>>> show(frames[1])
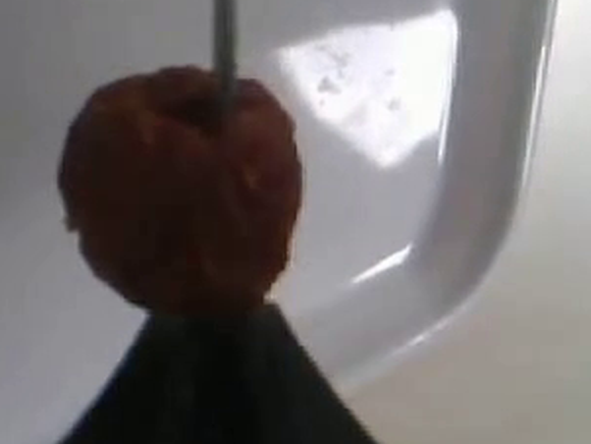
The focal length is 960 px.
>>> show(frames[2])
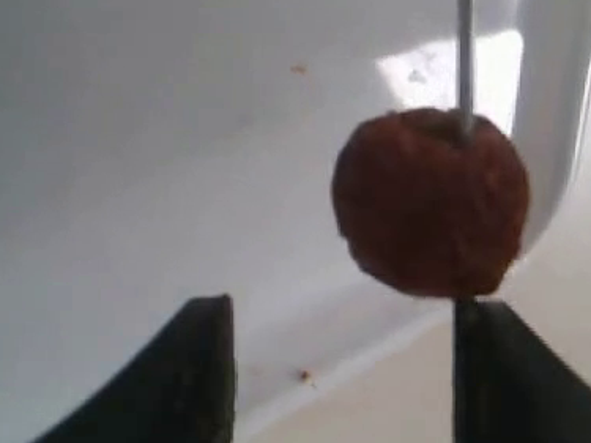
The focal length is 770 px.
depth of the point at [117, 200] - 134 millimeters.
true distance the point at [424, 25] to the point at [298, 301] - 66 millimeters.
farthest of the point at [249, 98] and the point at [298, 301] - The point at [298, 301].
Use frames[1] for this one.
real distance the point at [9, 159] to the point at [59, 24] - 20 millimeters.
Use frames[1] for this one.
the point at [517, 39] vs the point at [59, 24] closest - The point at [59, 24].
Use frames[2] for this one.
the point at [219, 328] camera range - 107 millimeters.
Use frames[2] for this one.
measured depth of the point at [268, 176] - 152 millimeters.
